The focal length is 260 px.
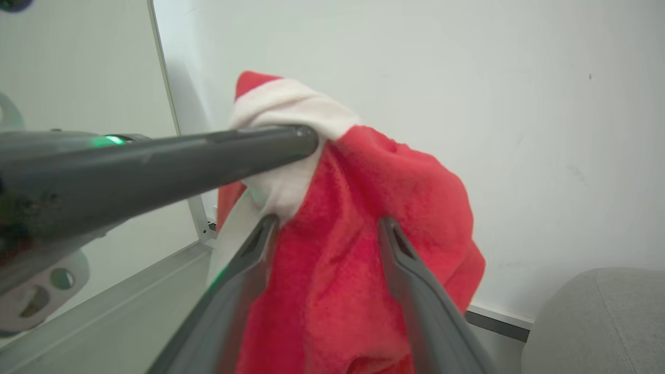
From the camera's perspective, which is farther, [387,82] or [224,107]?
[224,107]

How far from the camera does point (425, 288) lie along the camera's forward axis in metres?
0.073

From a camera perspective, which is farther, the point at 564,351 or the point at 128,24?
the point at 128,24

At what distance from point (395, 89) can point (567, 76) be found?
0.987ft

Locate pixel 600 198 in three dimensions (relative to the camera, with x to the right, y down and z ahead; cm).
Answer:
(49.2, -1.4, 43.2)

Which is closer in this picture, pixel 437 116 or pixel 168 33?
pixel 437 116

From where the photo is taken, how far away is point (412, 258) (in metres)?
0.085

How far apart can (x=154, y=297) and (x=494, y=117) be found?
1.090 m

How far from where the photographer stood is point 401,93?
1.810 ft

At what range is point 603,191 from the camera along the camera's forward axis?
426 mm

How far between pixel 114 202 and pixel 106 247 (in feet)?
2.838

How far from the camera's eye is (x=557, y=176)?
0.457 meters

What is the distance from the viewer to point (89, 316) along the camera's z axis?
0.689m

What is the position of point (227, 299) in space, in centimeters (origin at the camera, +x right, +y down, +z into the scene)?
(-2.8, 2.6, 6.9)

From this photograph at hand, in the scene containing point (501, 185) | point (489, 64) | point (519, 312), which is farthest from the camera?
point (519, 312)

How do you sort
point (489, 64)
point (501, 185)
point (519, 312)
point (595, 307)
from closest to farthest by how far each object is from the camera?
point (595, 307), point (489, 64), point (501, 185), point (519, 312)

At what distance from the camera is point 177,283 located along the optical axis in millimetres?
898

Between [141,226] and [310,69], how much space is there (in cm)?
68.2

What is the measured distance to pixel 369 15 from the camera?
0.524 metres

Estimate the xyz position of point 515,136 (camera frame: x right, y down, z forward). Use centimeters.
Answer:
(35.3, -13.3, 47.1)

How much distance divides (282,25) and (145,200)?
740mm

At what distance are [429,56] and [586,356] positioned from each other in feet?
1.785

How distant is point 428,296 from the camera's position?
0.233 ft
